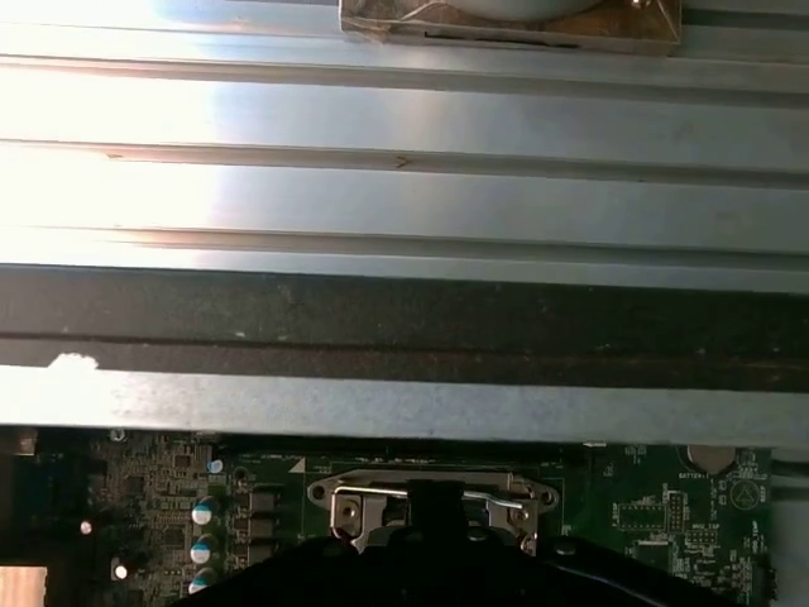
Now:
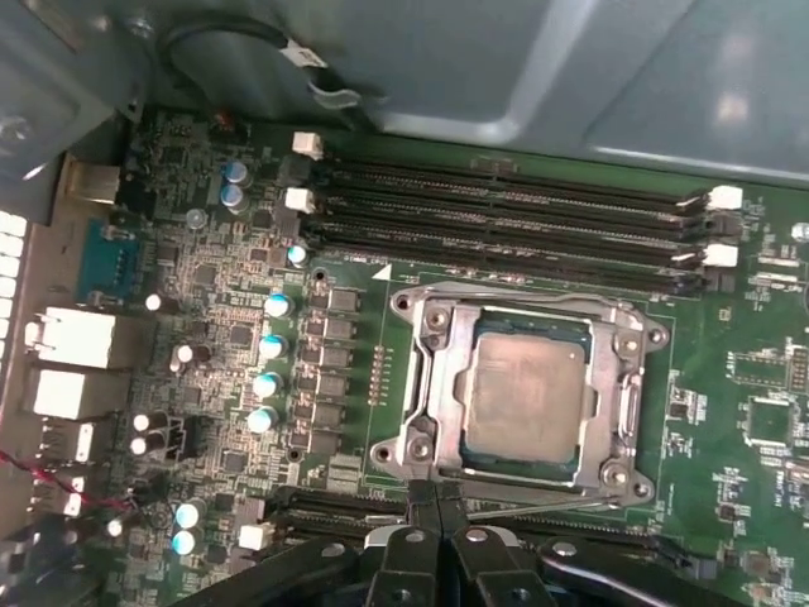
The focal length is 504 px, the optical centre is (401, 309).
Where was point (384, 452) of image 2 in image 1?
out of view
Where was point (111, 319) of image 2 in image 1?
[44, 568]
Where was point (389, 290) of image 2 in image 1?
[306, 481]
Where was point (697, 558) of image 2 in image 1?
out of view
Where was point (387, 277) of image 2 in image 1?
[302, 470]
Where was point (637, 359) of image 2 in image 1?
[531, 526]
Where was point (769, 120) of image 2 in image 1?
hidden
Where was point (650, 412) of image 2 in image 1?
hidden
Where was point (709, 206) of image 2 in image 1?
hidden
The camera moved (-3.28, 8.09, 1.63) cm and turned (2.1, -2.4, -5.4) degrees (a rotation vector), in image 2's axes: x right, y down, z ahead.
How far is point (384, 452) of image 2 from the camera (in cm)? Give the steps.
In image 1: out of view, so can't triangulate
Depth by eye ~ 18.3 cm
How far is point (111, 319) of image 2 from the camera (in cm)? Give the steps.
In image 1: (44, 568)
Lens distortion: small
Without the rotation = (44, 568) rotated by (-2.1, 2.4, 5.4) degrees = (46, 550)
Shift in y = 550 - 319 = 231 px
Pixels from centre = 550 - 309 = 241 px
Depth = (focal length * move down - pixels from centre * move ahead) / shift = (504 * 8.09 - 241 * 1.63) / 231 = (4077.36 - 392.83) / 231 = 3684.53 / 231 = 16.0 cm
